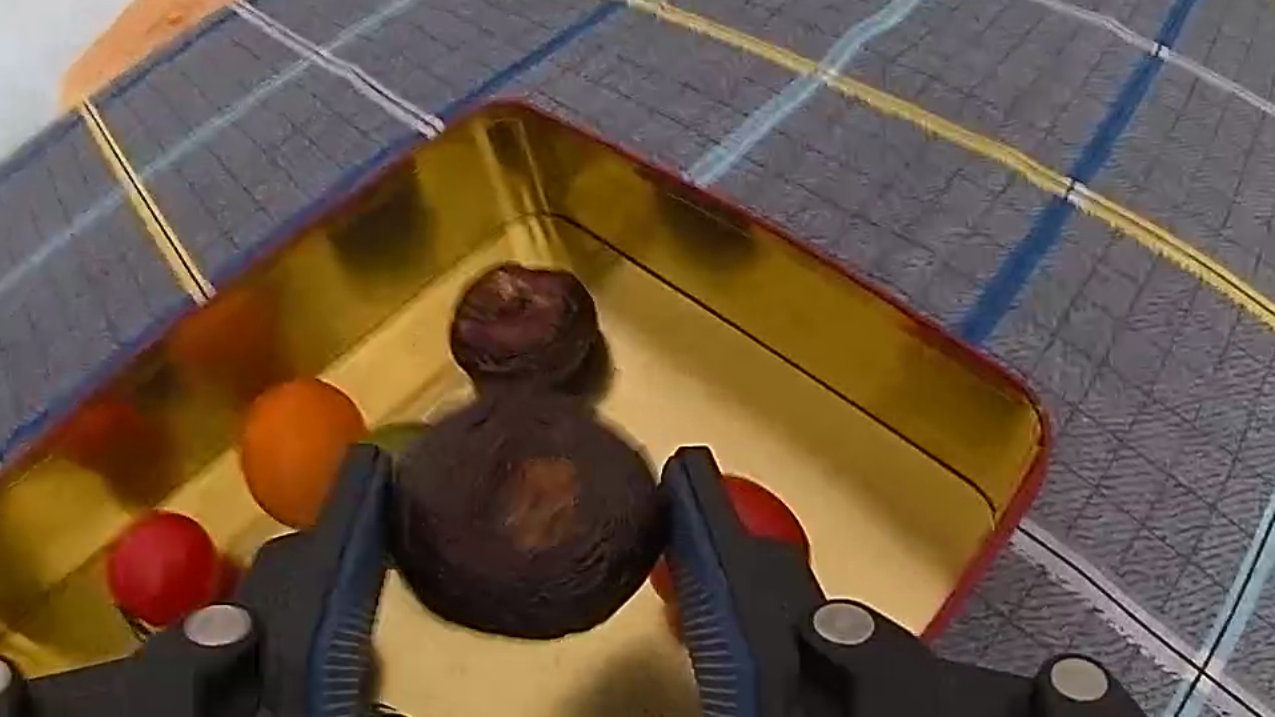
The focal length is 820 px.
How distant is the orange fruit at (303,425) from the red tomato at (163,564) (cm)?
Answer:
5 cm or so.
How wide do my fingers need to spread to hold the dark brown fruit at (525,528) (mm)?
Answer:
Somewhere near 34 mm.
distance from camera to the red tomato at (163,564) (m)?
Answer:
Its depth is about 0.18 m.
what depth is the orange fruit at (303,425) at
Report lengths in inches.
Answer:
Maybe 8 in.
